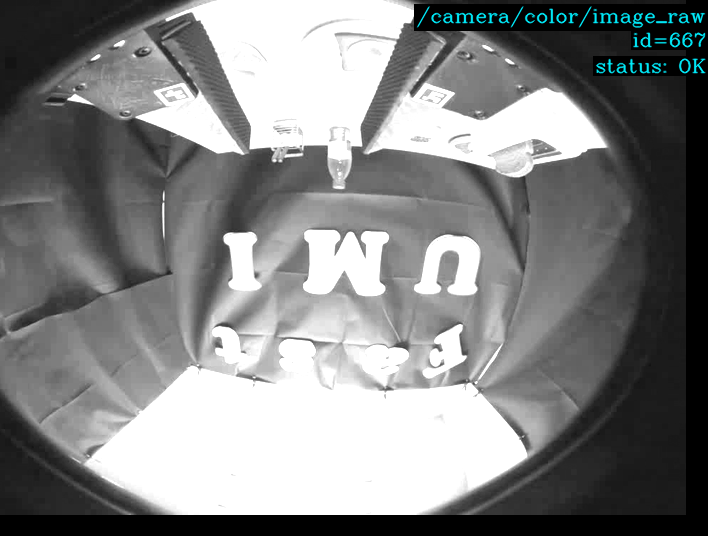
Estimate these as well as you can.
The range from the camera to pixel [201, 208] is 0.907m.
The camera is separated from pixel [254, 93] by 0.334m.
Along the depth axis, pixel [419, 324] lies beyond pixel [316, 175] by 0.154m.
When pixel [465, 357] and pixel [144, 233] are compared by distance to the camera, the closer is pixel [144, 233].
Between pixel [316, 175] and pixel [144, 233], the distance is 0.851m.
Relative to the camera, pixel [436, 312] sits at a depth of 1.029m.
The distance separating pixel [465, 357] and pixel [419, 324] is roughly 0.469m.
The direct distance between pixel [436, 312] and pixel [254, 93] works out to 1.171m.
